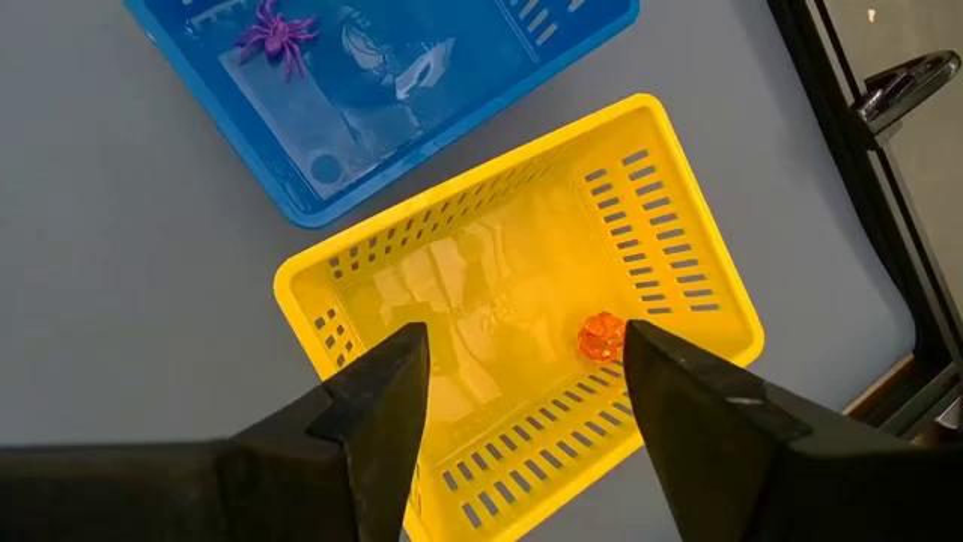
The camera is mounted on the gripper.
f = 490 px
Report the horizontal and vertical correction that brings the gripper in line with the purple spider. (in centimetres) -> Left: 9.4 cm, then up: 7.7 cm.
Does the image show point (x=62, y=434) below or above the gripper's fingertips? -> Below.
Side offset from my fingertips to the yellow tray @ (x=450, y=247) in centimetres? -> Left: 2.3 cm.
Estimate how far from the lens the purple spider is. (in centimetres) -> 19.6 cm.
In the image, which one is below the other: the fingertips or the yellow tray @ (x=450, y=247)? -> The fingertips.
